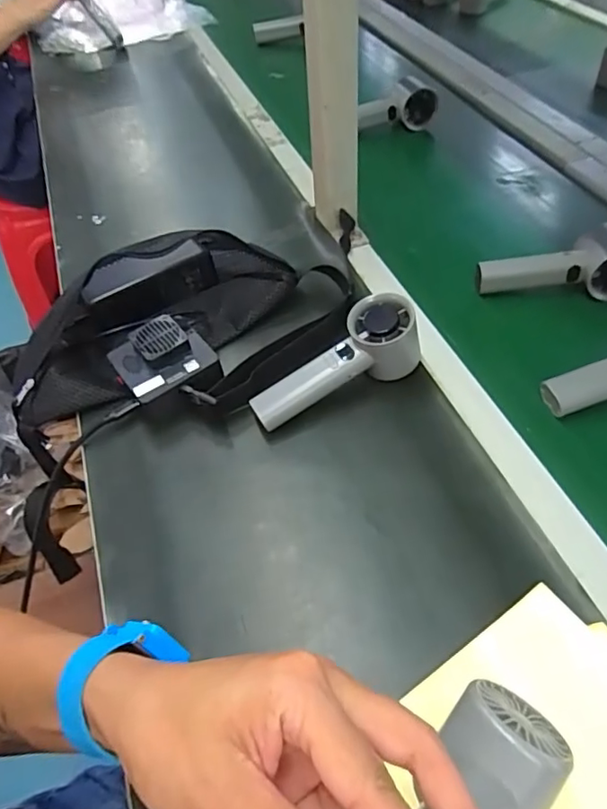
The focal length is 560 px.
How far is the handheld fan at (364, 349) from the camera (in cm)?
47.5
